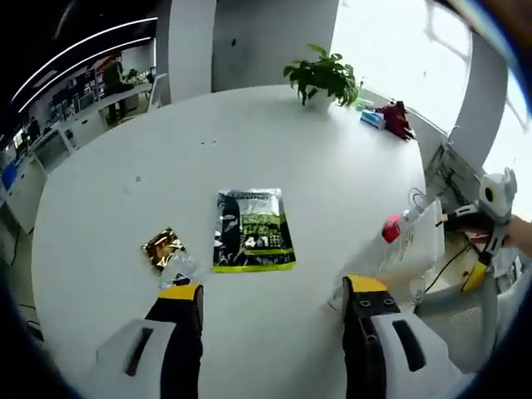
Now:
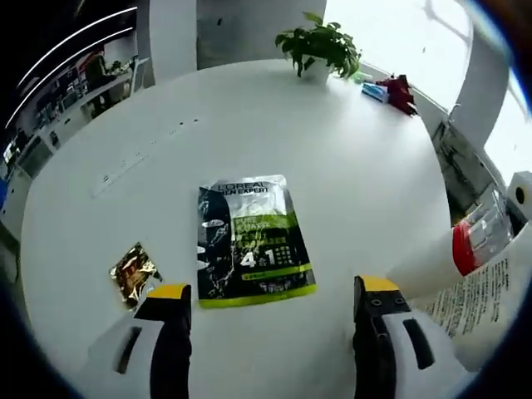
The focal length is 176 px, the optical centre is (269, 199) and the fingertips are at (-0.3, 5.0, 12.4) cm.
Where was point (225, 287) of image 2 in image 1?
[233, 260]
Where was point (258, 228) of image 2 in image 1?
[258, 222]
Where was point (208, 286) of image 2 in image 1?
[220, 258]
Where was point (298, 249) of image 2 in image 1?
[285, 238]
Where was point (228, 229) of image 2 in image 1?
[237, 221]
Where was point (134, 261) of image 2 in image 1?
[164, 239]
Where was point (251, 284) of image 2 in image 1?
[251, 259]
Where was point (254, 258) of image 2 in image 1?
[254, 241]
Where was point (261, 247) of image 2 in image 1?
[259, 234]
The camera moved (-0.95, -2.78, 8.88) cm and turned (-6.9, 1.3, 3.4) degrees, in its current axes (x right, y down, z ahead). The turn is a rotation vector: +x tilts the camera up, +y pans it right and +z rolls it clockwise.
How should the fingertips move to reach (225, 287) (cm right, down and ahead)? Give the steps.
Same point in image 1: (233, 260)
Lens distortion: too large to triangulate
Depth: about 15.3 cm
Right of the camera: about -4.3 cm
Down from the camera: about 8.6 cm
From the fingertips = (right, down, depth) - fingertips = (-4.3, 8.6, 15.3) - (-0.3, 5.0, 12.4) = (-4.0, 3.6, 2.9) cm
Between the fingers? no
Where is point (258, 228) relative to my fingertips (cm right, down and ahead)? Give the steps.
Same point in image 1: (258, 222)
Lens distortion: small
Without the rotation = (258, 222) rotated by (6.9, -1.3, -3.4) degrees = (255, 201)
Shift in y = 201 - 228 = -27 px
Pixels from centre = 201 - 199 = 2 px
Depth = (focal length * move down - pixels from centre * move ahead) / shift = (176 * (-2.78) - 2 * 8.88) / (-27) = (-489.28 - 17.76) / (-27) = -507.04 / (-27) = 18.8 cm
Right of the camera = (x - centre x) * depth / focal length = (258 - 269) * 18.8 / 176 = -1.2 cm
Down from the camera = (y - centre y) * depth / focal length = (228 - 199) * 18.8 / 176 = 3.1 cm
From the fingertips = (right, down, depth) - fingertips = (-1.2, 3.1, 18.8) - (-0.3, 5.0, 12.4) = (-0.9, -1.9, 6.4) cm
Between the fingers? no
